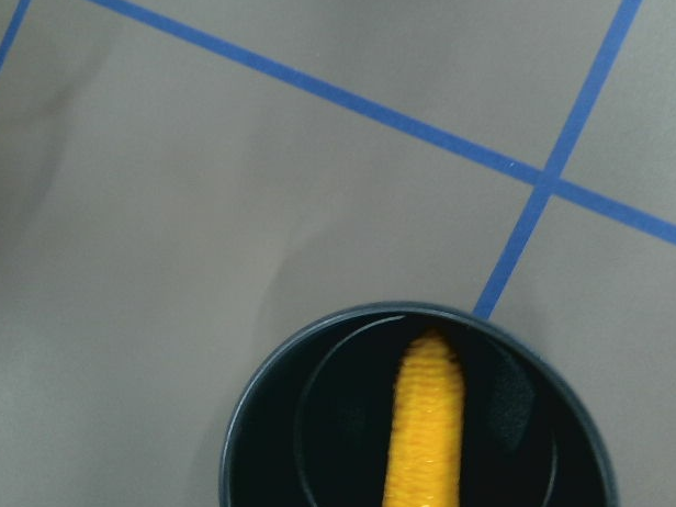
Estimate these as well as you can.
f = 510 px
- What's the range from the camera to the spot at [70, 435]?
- 35.9 centimetres
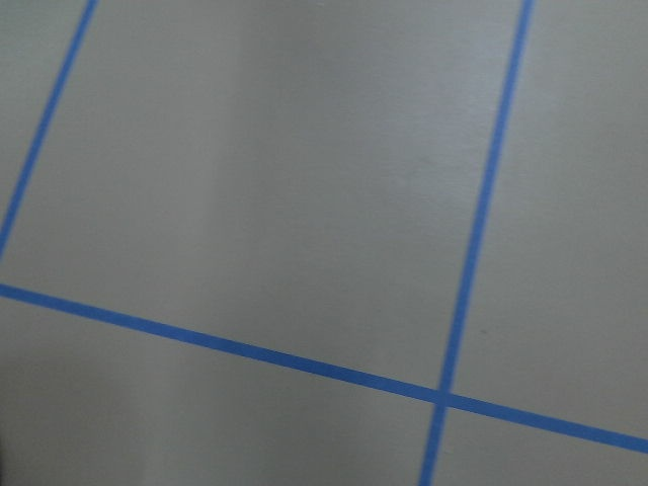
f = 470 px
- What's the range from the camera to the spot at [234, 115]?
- 41.5 centimetres
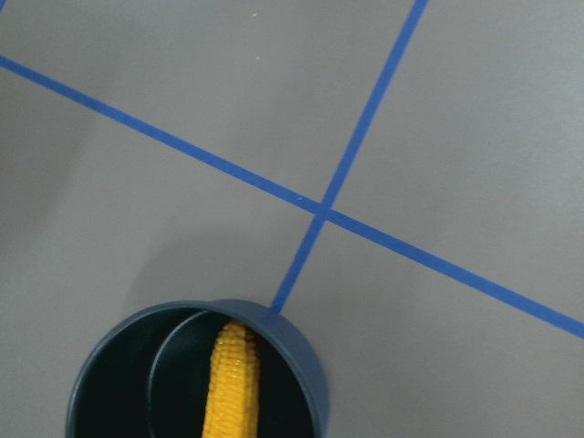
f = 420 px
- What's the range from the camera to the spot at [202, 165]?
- 37.2 centimetres
